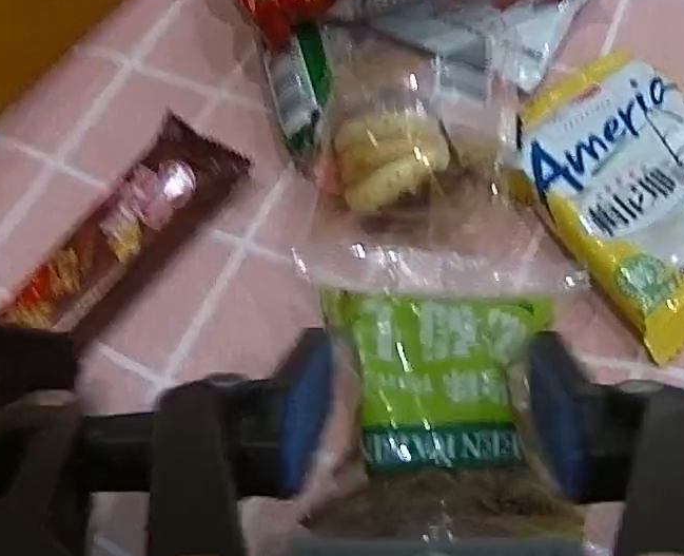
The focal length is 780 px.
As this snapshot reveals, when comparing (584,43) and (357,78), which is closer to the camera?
(357,78)

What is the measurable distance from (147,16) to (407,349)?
0.20m

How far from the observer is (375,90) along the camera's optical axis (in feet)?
0.68

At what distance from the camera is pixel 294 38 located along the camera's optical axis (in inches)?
8.96

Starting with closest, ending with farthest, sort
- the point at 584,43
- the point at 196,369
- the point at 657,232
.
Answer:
the point at 657,232, the point at 196,369, the point at 584,43

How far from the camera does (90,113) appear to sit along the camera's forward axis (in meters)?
0.26

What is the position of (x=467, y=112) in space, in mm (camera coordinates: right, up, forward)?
(33, 43, 201)

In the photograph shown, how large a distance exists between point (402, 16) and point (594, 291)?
0.324 ft

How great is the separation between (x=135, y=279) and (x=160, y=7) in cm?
11.8

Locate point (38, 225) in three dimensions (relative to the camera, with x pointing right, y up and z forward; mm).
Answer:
(-97, 14, 240)

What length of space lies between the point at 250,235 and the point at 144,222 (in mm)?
31

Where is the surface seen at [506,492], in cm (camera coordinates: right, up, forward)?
(2.6, -3.6, 12.7)

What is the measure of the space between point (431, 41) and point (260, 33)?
0.05 metres

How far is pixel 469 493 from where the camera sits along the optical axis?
12.7 cm

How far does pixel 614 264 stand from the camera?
18.4cm

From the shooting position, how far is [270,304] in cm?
21.5

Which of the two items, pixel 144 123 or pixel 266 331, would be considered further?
pixel 144 123

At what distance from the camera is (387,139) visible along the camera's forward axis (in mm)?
200

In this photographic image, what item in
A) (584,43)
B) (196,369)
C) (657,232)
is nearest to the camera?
(657,232)

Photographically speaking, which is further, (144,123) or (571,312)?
(144,123)

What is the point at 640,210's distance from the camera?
19.0 centimetres

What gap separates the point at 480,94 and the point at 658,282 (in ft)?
0.23

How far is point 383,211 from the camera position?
203 mm
